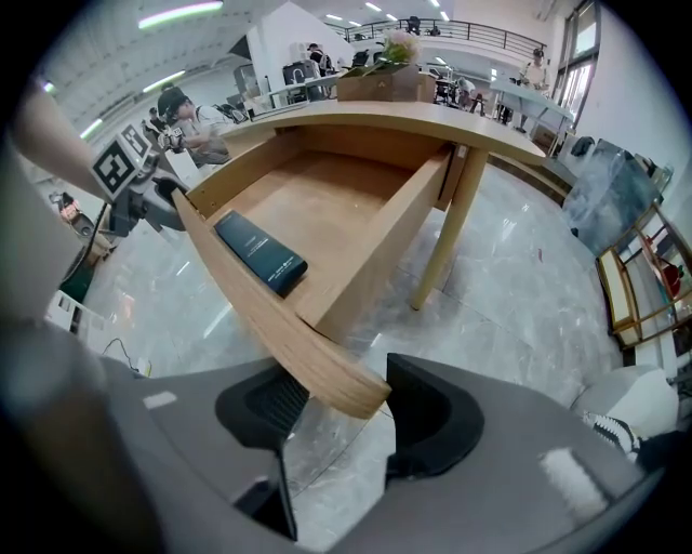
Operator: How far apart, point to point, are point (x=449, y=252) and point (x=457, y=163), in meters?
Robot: 0.182 m
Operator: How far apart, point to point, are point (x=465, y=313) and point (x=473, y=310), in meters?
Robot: 0.034 m
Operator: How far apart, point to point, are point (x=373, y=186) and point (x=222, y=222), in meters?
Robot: 0.226 m
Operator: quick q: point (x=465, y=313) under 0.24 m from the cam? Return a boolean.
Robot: false
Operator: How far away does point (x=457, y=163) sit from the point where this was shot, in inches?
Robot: 6.5 in
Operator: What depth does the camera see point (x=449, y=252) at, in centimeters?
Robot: 30.4 cm
